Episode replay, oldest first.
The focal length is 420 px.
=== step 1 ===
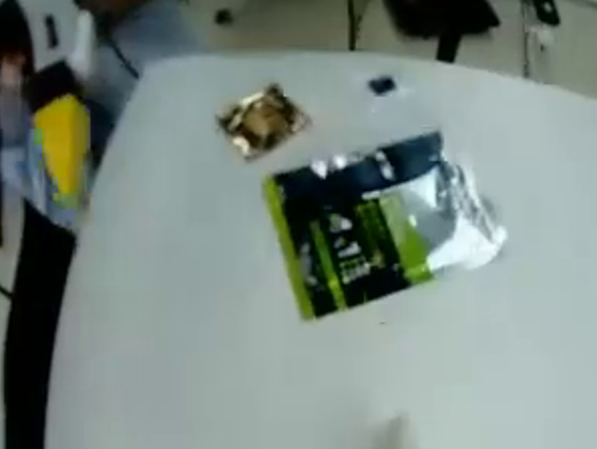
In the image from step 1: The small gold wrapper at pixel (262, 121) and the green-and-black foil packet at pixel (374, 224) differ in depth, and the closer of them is the green-and-black foil packet.
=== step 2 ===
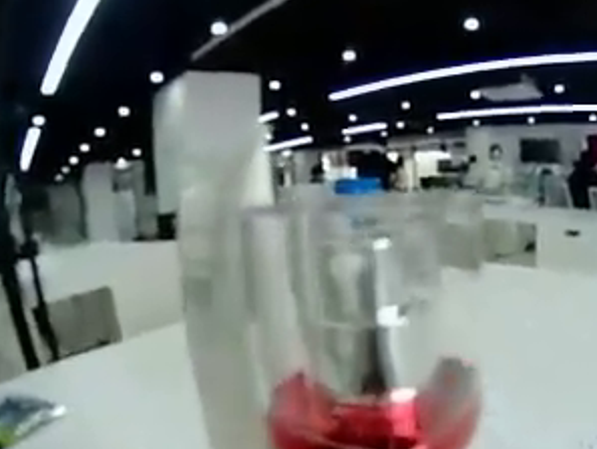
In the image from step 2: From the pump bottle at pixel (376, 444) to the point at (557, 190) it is 166.6 inches.
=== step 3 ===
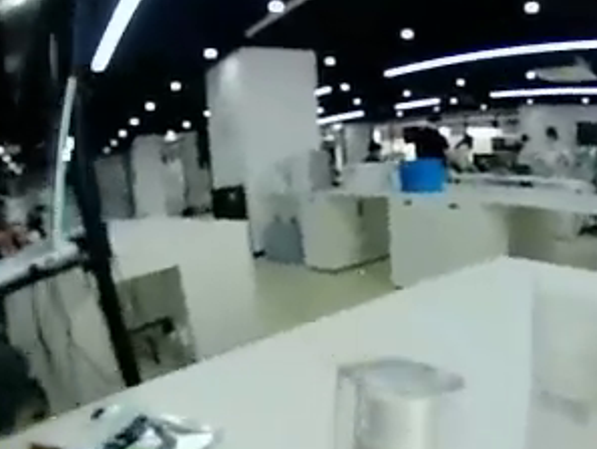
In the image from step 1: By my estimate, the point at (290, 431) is 10.0 inches from the camera.
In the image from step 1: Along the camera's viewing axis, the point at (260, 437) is 10.1 inches out.
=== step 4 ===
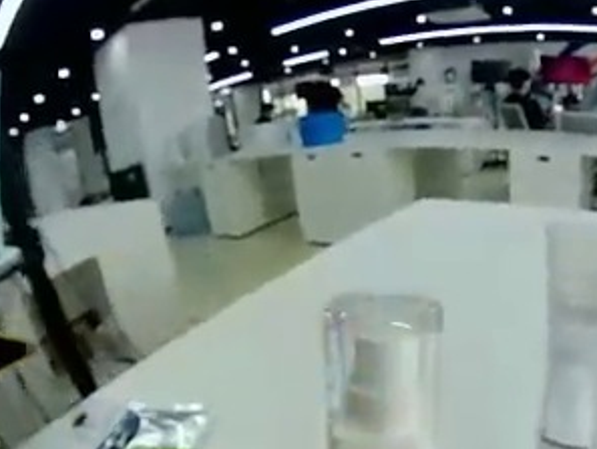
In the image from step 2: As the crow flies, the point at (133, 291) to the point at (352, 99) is 175.0 inches.
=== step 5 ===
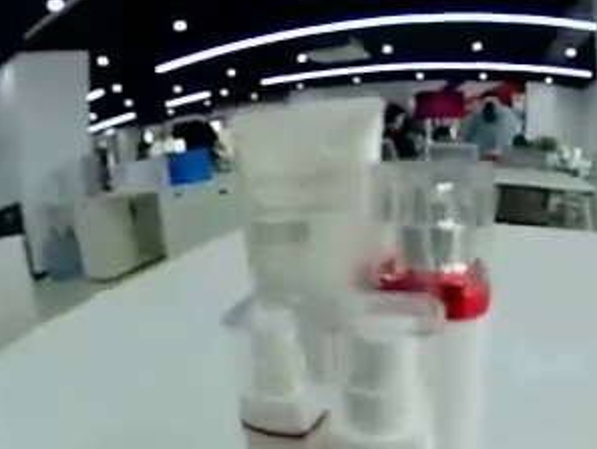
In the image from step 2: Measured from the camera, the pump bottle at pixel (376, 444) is 2.5 inches away.
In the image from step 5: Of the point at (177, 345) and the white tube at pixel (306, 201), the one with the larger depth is the point at (177, 345).
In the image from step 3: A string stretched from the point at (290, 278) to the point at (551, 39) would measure 154.9 inches.
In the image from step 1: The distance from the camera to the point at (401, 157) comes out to 12.6 inches.
